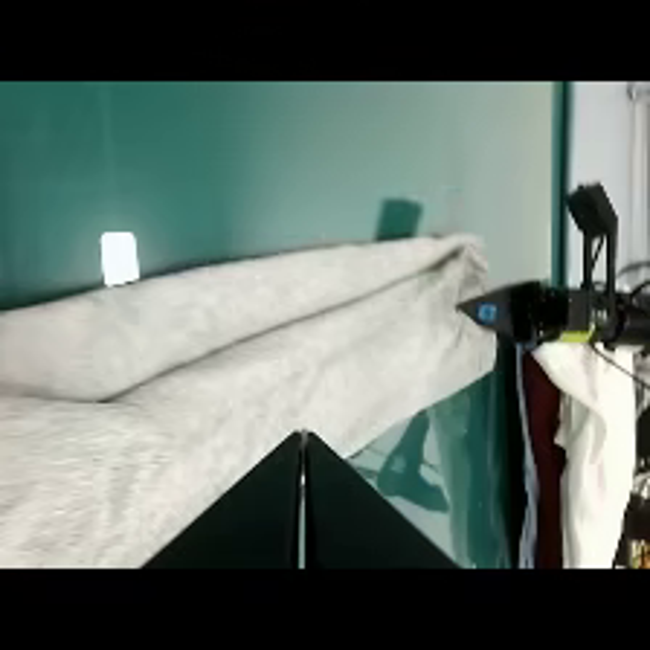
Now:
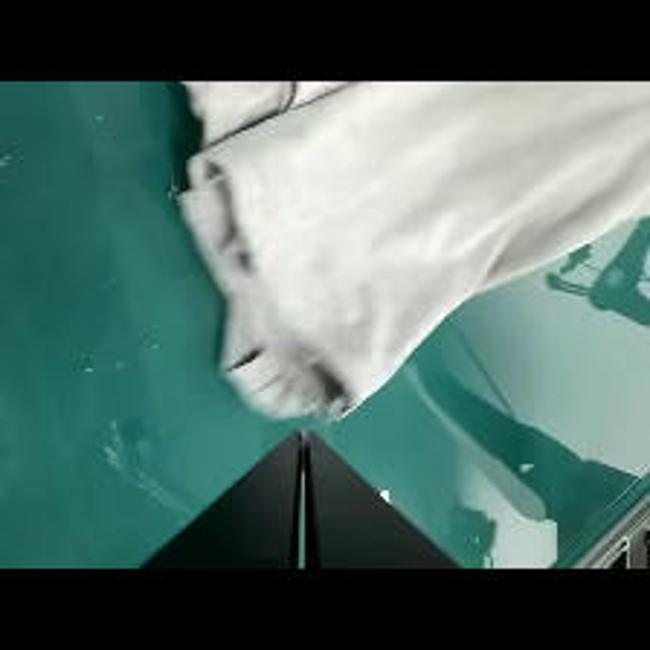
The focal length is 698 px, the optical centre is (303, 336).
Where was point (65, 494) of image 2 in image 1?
out of view
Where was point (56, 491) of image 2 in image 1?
out of view
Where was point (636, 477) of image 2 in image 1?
out of view
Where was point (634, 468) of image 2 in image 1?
out of view
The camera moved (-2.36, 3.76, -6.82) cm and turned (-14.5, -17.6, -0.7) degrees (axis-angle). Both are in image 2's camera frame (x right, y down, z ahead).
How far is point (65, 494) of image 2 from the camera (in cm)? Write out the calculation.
Match in image 1: out of view, so can't triangulate
Depth by eye ≈ 32.4 cm
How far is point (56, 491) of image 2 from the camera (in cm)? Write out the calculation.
Match in image 1: out of view, so can't triangulate
Depth by eye ≈ 32.1 cm
